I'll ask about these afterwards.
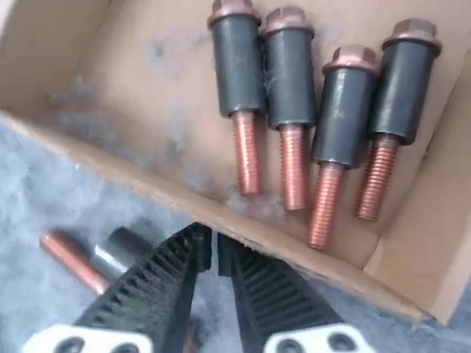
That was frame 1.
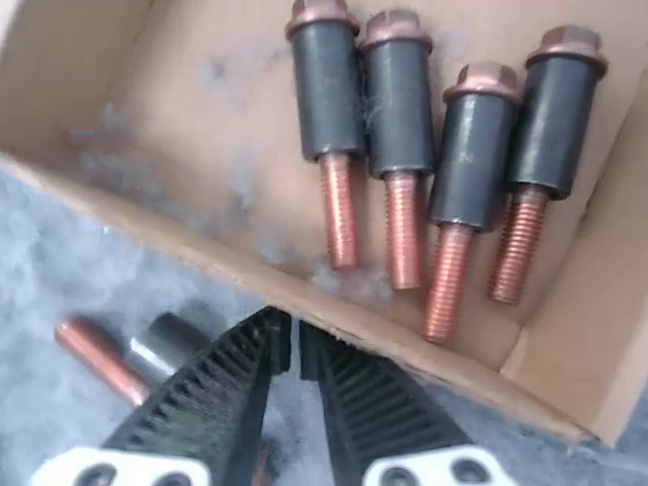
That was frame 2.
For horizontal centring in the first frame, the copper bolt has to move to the left.
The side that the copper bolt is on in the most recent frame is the right.
